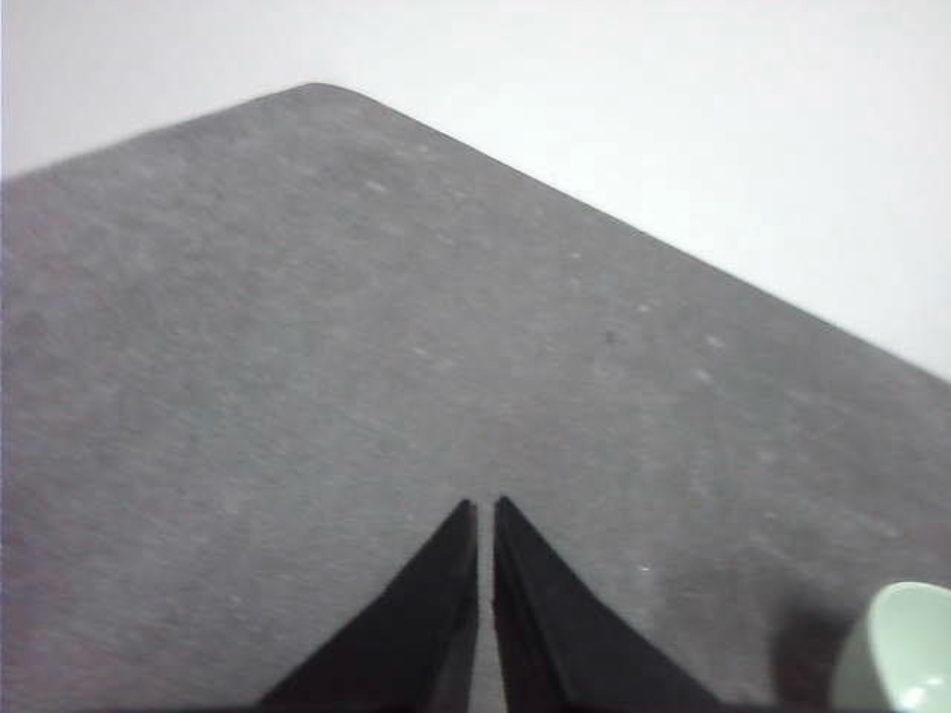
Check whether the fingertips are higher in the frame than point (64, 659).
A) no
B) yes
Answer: B)
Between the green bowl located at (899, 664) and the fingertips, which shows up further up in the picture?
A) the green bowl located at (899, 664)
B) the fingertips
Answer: B)
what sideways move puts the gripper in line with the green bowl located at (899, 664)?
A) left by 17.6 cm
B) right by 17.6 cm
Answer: B)
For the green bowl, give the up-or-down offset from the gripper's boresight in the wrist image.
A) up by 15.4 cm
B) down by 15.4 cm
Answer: B)
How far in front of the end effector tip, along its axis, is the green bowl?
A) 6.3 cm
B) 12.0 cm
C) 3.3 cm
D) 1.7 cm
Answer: B)
